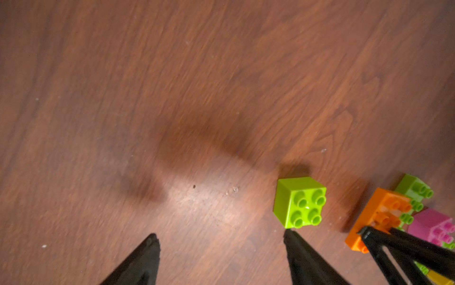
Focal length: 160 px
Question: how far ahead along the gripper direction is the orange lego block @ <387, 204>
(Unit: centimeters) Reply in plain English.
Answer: Ignoring sideways offset, the orange lego block @ <387, 204> is ahead of the fingertips along the tool axis by 5.2 centimeters.

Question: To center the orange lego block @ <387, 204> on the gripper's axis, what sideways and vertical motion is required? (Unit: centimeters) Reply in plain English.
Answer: In the gripper's frame, pointing the fingers straight at the orange lego block @ <387, 204> calls for a shift of 16.0 centimeters to the right and 2.8 centimeters down.

